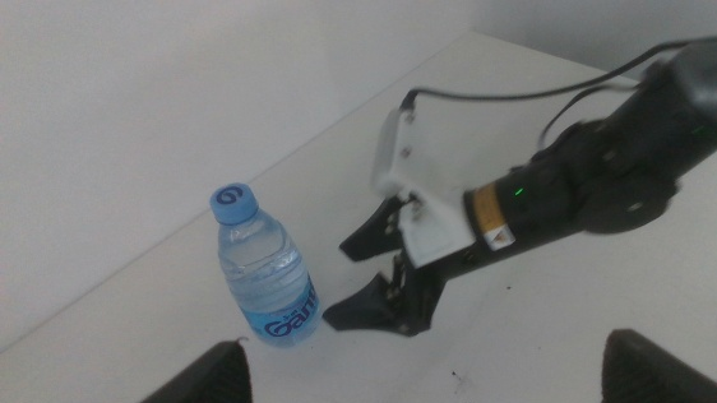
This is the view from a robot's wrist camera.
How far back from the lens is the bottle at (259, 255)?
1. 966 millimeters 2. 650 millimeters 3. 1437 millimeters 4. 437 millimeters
4
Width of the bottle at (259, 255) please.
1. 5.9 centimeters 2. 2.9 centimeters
1
